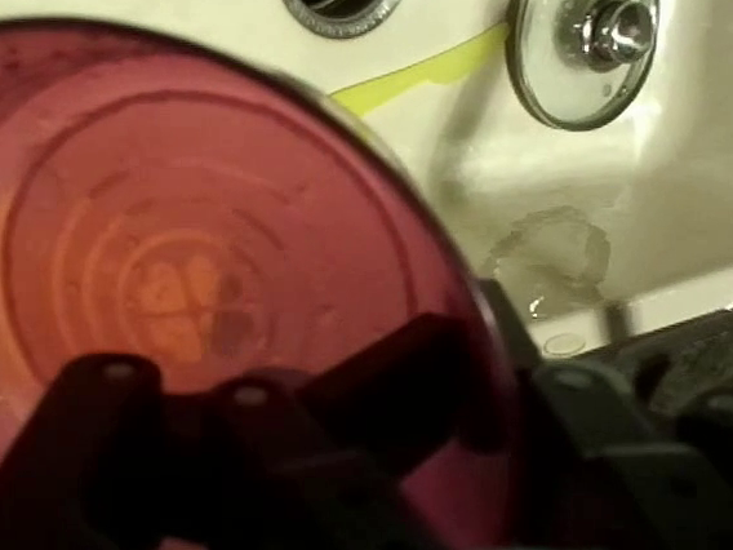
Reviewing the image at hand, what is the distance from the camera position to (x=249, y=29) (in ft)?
1.835

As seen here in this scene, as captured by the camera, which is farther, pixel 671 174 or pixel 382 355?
pixel 671 174

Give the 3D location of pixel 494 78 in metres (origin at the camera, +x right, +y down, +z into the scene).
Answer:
(0.091, -0.143, 0.692)

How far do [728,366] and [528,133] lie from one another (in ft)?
0.783

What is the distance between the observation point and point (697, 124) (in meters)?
0.786

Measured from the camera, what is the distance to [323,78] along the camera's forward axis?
0.604 metres

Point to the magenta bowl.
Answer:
(160, 202)

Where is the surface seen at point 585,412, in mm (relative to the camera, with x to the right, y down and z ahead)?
(27, 17, 124)

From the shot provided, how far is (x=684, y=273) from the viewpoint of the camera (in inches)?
24.07

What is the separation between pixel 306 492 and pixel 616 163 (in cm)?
72.5

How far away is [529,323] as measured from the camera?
515 mm

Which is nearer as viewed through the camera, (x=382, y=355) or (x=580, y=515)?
(x=580, y=515)

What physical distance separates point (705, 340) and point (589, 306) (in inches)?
2.65

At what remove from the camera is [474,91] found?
0.684m

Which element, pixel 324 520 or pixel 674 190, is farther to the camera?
pixel 674 190

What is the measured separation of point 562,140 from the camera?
0.746 meters

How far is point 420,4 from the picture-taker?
25.11 inches

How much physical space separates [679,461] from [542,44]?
0.630 m
